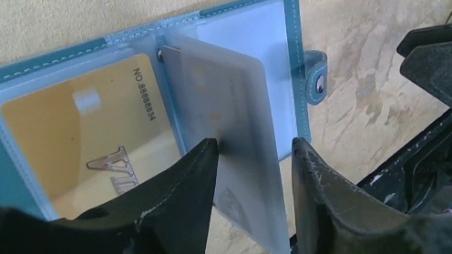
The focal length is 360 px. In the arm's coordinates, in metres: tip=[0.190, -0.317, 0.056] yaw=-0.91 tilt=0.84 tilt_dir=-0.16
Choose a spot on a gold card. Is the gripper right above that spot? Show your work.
Gold card: at (93, 135)
Where the gripper would land: (200, 114)
Offset right in the image ≈ -0.051 m
Offset up in the image ≈ 0.004 m
Image right, in the arm's axes = (cos(yaw), sin(yaw)) = (cos(-0.91), sin(-0.91)) = (0.614, -0.790)
Image up, in the arm's axes = (-sin(yaw), cos(yaw)) = (0.790, 0.614)
Move = offset right × image right + offset up × image up = -0.051 × (0.614, -0.790) + 0.004 × (0.790, 0.614) = (-0.028, 0.043) m
New position = tip + move = (0.190, -0.317) + (-0.028, 0.043) = (0.162, -0.274) m
Length of the move = √((-0.028)² + 0.043²) = 0.051 m
Lined up (within 0.02 m)? 0.051 ≥ 0.02, so no
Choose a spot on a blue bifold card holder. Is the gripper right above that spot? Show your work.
Blue bifold card holder: at (81, 121)
Where the gripper would land: (200, 114)
Offset right in the image ≈ -0.056 m
Offset up in the image ≈ 0.012 m
Image right, in the arm's axes = (cos(yaw), sin(yaw)) = (cos(-0.91), sin(-0.91)) = (0.614, -0.790)
Image up, in the arm's axes = (-sin(yaw), cos(yaw)) = (0.790, 0.614)
Move = offset right × image right + offset up × image up = -0.056 × (0.614, -0.790) + 0.012 × (0.790, 0.614) = (-0.025, 0.052) m
New position = tip + move = (0.190, -0.317) + (-0.025, 0.052) = (0.165, -0.265) m
Length of the move = √((-0.025)² + 0.052²) = 0.058 m
Lined up (within 0.02 m)? 0.058 ≥ 0.02, so no
